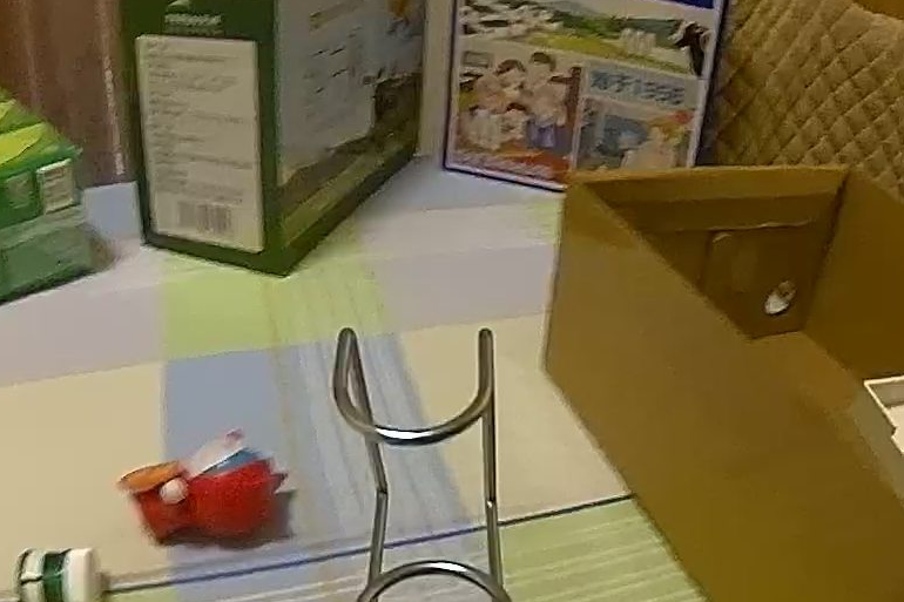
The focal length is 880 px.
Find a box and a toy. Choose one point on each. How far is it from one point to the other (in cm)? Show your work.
Box: pixel (272, 62), depth ≈ 50.4 cm
Toy: pixel (221, 492), depth ≈ 38.2 cm
Gap across the image ≈ 25.3 cm
Depth gap = 50.4 - 38.2 = 12.2 cm
Straight-line distance = √(gap across the image² + depth gap²) = √(25.3² + 12.2²) = 28.1 cm
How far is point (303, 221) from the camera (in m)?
0.606
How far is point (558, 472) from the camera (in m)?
0.460
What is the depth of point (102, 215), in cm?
66.1
